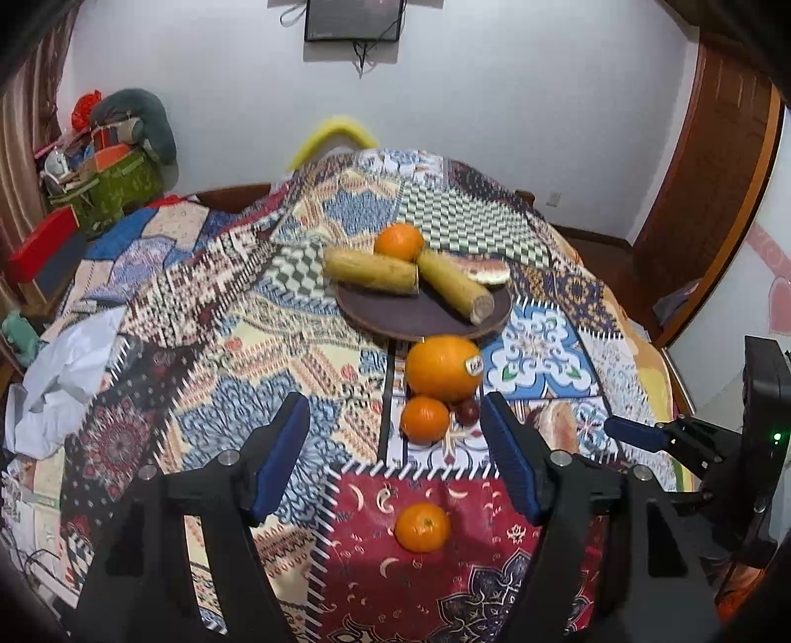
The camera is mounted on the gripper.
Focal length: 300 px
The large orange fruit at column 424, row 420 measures 36 mm across.
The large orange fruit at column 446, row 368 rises 53 mm from the tabletop.
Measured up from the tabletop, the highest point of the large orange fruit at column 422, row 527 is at 31 mm.
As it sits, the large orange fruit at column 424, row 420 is 24 mm tall.
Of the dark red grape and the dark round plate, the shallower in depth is the dark red grape.
